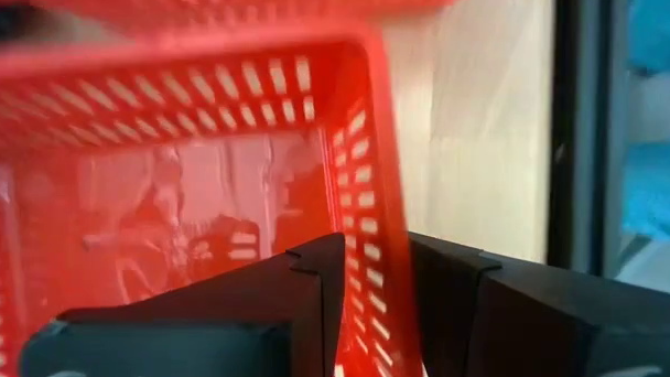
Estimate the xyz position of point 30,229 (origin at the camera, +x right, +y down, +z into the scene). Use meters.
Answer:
(-0.126, 0.017, 0.145)

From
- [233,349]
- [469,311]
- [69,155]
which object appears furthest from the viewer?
[69,155]

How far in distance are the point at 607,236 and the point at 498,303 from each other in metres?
0.129

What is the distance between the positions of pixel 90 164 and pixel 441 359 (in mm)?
149

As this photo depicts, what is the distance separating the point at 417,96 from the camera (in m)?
0.146

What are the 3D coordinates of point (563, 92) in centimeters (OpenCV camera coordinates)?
(9.8, -4.2, 15.3)

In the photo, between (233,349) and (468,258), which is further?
(468,258)

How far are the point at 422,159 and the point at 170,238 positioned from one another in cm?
10.9

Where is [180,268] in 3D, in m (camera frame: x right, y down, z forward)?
(-0.064, 0.033, 0.147)

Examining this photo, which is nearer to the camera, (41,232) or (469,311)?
(469,311)

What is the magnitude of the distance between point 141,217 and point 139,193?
0.033 feet

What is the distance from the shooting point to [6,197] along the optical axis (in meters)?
0.144

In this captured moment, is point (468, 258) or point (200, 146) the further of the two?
point (200, 146)

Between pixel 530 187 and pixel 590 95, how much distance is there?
0.047m

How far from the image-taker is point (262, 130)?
0.147 m

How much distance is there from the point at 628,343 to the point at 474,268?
1.01 inches

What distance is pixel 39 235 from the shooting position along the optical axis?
14.5 centimetres

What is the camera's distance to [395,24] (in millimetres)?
148

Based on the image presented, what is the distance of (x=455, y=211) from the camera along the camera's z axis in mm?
146

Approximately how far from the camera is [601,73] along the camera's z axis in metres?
0.151

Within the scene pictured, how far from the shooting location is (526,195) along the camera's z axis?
0.149 metres

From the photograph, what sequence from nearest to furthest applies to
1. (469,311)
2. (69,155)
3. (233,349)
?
(233,349) < (469,311) < (69,155)

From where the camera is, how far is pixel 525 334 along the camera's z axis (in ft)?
0.168
